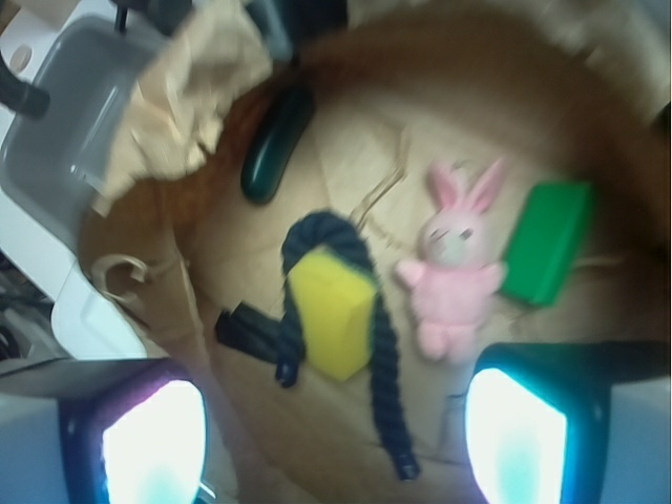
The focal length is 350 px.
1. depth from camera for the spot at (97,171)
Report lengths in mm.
277 millimeters
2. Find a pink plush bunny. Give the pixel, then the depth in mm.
(457,264), 169 millimeters
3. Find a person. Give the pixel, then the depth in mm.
This image doesn't seem to have a person in it.
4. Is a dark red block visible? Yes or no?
no
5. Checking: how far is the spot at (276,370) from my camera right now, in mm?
195 millimeters
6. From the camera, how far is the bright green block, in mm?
169 millimeters
